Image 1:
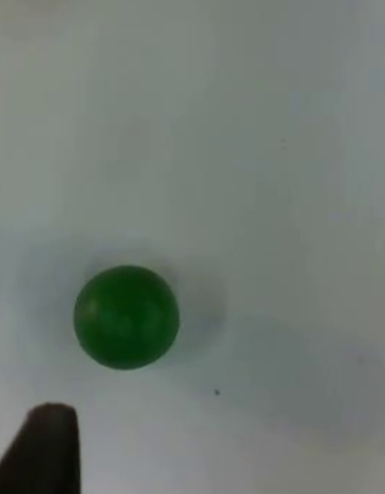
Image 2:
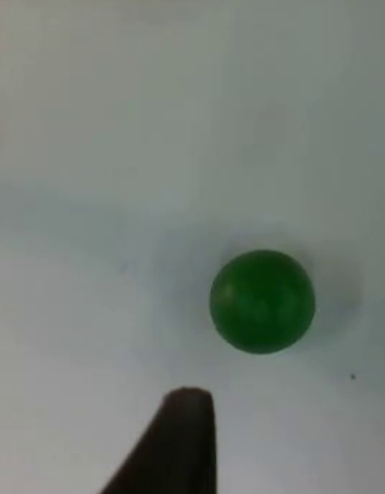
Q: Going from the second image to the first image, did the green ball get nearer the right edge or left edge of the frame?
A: left edge
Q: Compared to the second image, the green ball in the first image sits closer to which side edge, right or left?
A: left
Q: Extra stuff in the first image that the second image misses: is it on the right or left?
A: right
